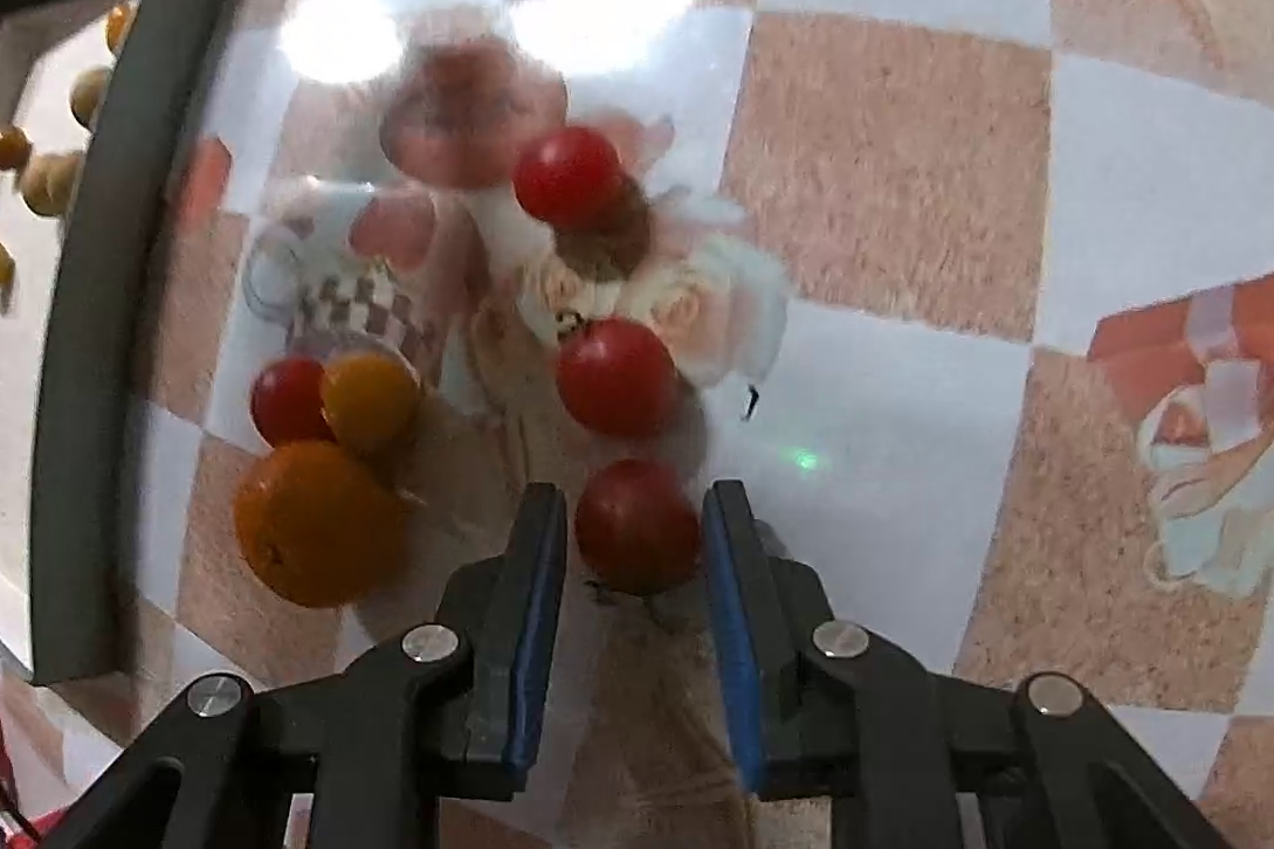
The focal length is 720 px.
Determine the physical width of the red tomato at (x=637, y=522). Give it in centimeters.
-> 2.1 centimeters
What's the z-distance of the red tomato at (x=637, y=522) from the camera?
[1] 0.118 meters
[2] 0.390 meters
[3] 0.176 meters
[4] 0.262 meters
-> 1
